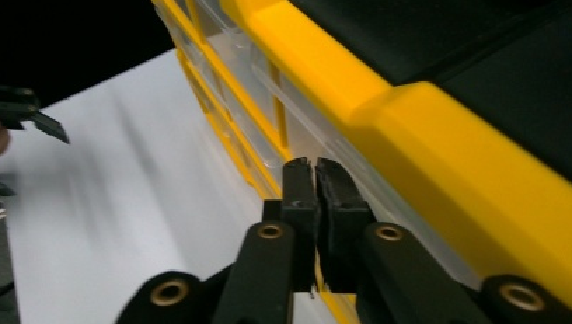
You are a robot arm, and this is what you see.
<question>Do you think the surface at [218, 147] or the organizer near [405, 118] is closer to the camera?</question>
<answer>The organizer near [405, 118].</answer>
<question>Depth comparison between the surface at [226, 152] and the surface at [478, 69]: which is farther?</question>
<answer>The surface at [226, 152].</answer>
<question>So which is further, the surface at [160, 114] or the surface at [21, 284]?</question>
<answer>The surface at [160, 114].</answer>
<question>The surface at [215, 187] is how far from the camera?</question>
<answer>About 42.0 centimetres.</answer>
<question>Can you tell how far the surface at [526, 61] is from the camera?</question>
<answer>About 6.7 centimetres.</answer>
